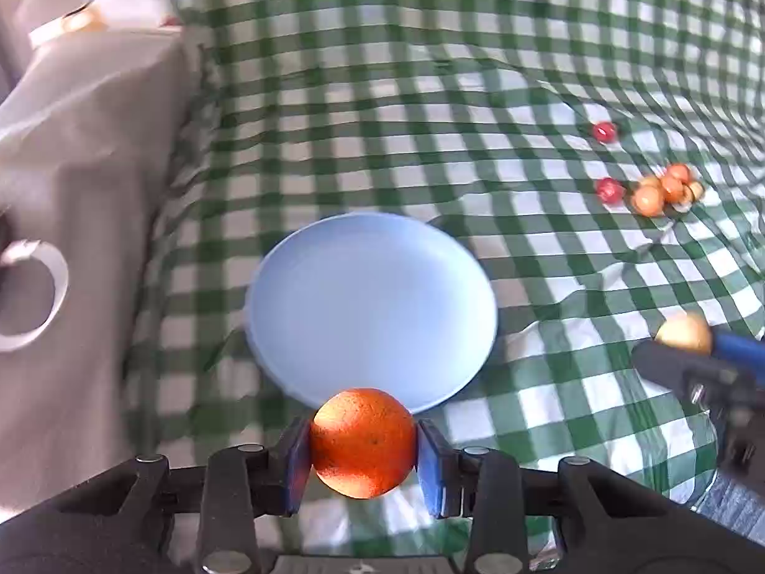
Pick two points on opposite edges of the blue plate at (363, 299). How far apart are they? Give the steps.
Physical size ≈ 19.5 cm
Edge pixels: (246, 304), (497, 318)
Size in the image = √((497 - 246)² + (318 - 304)²) = 251 px
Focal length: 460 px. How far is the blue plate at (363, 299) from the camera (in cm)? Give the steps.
Depth = focal length × physical size / size in the image = 460 × 19.5 / 251 = 35.7 cm
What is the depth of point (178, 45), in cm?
40.5
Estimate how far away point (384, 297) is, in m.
0.379
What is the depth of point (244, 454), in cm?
9.7
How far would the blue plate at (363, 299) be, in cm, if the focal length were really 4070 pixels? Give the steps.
Depth = focal length × physical size / size in the image = 4070 × 19.5 / 251 = 316.2 cm
